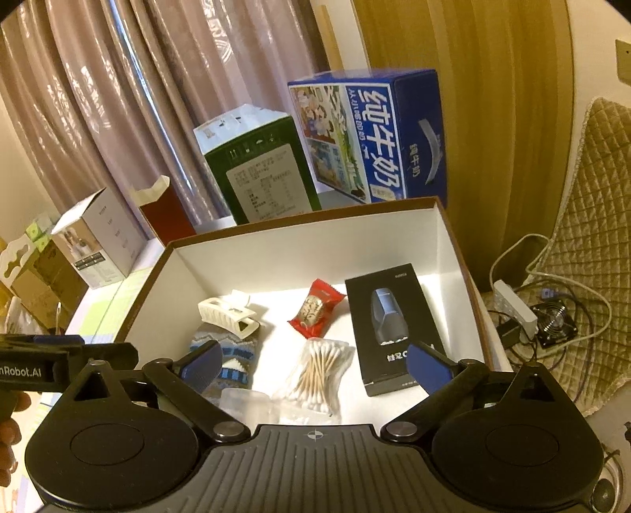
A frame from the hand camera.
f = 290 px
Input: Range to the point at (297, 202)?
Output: roughly 41.9 centimeters
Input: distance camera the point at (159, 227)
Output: roughly 47.8 centimeters
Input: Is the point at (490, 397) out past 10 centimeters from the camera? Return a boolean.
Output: false
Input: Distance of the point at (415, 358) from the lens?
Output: roughly 11.4 centimeters
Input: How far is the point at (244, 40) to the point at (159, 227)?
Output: roughly 99.3 centimeters
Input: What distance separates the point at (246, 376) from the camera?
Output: roughly 31.4 centimeters
